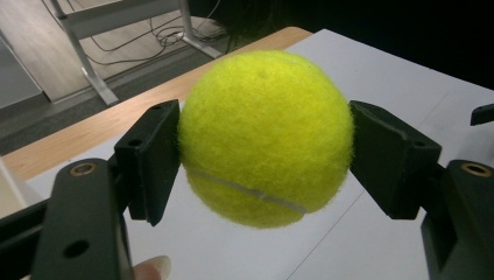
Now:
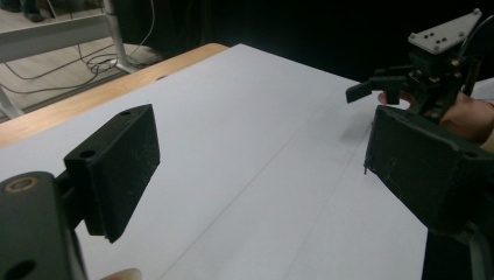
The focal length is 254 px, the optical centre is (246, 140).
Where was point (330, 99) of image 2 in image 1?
[441, 107]
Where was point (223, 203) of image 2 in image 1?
[320, 236]
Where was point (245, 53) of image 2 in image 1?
[331, 40]
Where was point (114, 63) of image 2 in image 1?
[181, 36]
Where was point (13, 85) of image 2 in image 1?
[97, 57]
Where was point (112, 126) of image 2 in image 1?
on the gripper
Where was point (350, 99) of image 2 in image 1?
[482, 117]
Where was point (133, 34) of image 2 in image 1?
[200, 6]
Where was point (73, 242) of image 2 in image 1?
on the gripper
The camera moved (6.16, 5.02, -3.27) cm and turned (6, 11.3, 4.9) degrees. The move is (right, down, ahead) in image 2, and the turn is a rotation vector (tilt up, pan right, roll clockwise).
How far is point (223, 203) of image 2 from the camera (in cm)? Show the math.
In image 1: (320, 236)
Lens distortion: small
With the camera's turn undone = (320, 236) rotated by (-6, -11.3, -4.9) degrees = (279, 258)
Disparity in x = 279 - 223 = 56 px
Pixels from centre = 279 - 246 = 33 px
Depth = (focal length · move right - pixels from centre · move ahead) / disparity = (254 · 6.16 - 33 · (-3.27)) / 56 = (1564.64 - (-107.91)) / 56 = 1672.55 / 56 = 29.9 cm
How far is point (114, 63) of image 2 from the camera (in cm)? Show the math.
In image 1: (181, 36)
Lens distortion: small
With the camera's turn undone = (181, 36) rotated by (-6, -11.3, -4.9) degrees = (119, 68)
Disparity in x = 119 - 114 = 5 px, too small to triangulate
Depth by eye ≈ 202.5 cm
